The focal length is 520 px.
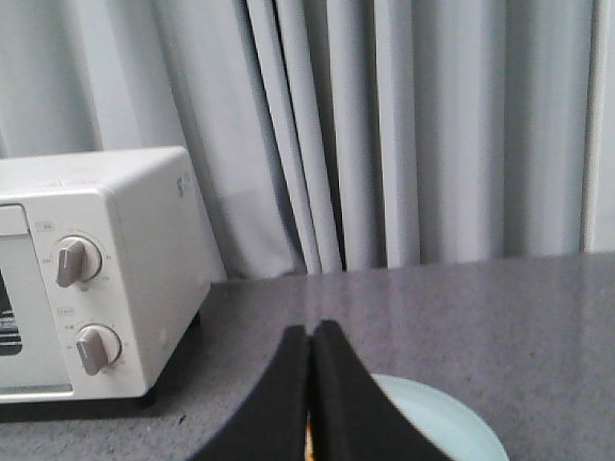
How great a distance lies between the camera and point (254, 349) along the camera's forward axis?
544 mm

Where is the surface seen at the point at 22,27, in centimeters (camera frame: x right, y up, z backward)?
(-34.9, 25.0, -64.7)

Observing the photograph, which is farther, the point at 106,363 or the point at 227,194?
the point at 227,194

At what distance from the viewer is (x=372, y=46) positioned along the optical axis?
2.178 feet

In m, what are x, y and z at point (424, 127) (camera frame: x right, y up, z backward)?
(0.157, 0.139, -0.701)

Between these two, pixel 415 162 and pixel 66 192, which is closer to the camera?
pixel 66 192

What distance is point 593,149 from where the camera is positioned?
68.9 centimetres

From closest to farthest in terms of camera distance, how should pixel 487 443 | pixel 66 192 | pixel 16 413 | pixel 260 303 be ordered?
pixel 487 443 → pixel 66 192 → pixel 16 413 → pixel 260 303

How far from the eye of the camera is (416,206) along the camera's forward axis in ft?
2.35

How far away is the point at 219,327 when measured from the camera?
596 mm

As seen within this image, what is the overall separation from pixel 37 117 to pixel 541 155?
2.153 ft

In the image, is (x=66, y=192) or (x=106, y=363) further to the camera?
(x=106, y=363)

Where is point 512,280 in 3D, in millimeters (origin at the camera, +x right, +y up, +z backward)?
(249, -61, -641)

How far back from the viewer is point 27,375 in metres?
0.44

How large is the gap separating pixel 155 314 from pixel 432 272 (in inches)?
14.73

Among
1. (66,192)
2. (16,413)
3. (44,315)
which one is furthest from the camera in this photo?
(16,413)

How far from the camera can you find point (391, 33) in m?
0.63

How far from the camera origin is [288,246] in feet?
2.40

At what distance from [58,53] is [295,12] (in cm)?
30.2

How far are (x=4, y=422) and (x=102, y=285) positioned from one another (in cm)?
17.7

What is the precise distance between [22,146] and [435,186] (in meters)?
0.54

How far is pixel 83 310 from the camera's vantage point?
413mm

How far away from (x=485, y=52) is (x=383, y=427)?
663mm
